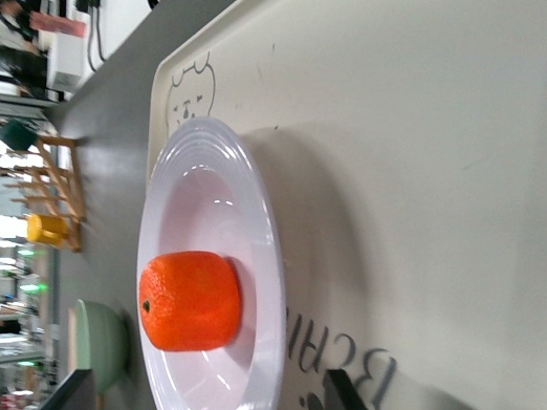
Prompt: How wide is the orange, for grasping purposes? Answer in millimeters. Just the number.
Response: 63

